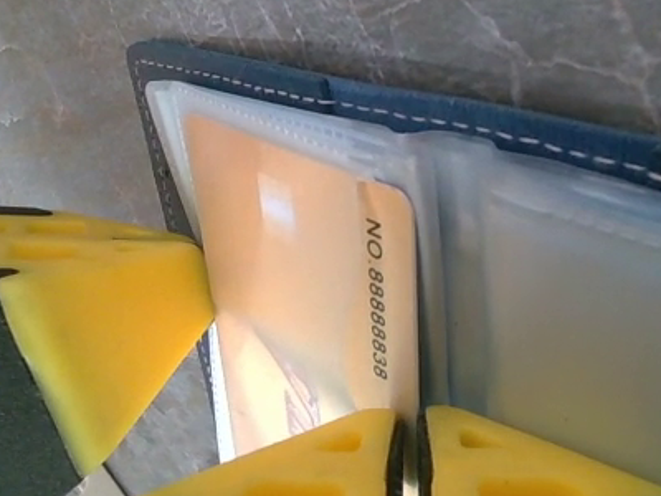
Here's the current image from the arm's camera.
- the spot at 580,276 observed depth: 6.7 cm
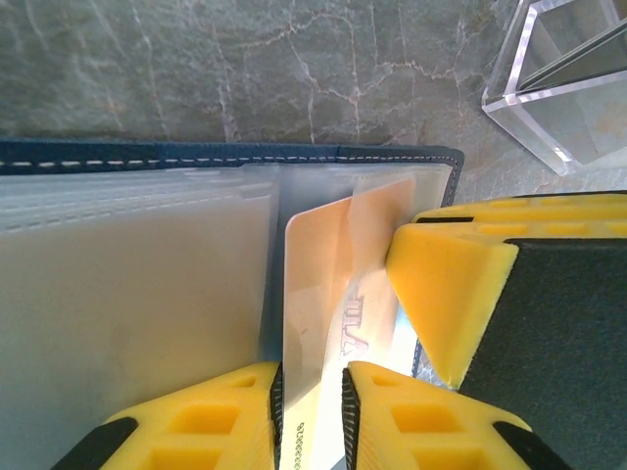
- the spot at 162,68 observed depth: 6.4 cm
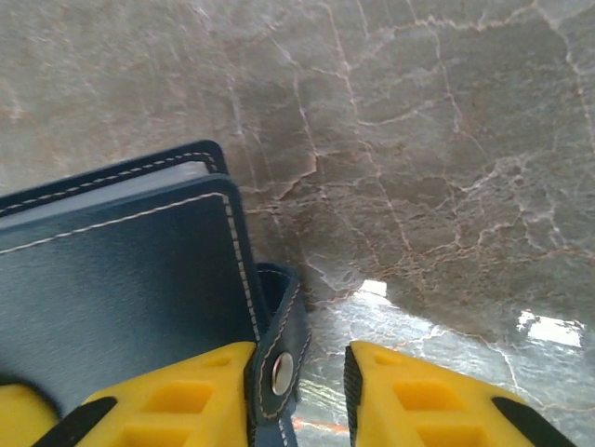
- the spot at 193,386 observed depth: 7.0 cm
